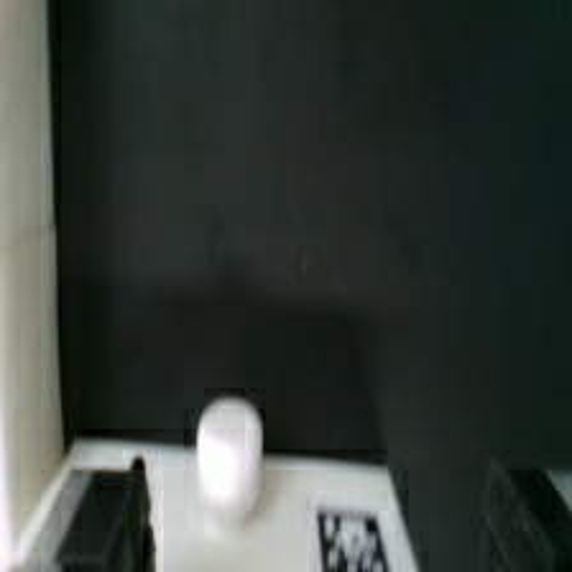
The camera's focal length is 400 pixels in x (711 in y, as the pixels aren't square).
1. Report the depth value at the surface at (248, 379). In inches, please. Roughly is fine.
approximately 6 in
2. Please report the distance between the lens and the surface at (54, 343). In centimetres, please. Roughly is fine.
approximately 13 cm
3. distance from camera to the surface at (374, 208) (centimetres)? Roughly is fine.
approximately 13 cm
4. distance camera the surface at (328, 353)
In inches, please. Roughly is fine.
approximately 6 in
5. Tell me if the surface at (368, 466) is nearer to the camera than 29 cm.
yes
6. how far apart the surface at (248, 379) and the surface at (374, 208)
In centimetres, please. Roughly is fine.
approximately 5 cm
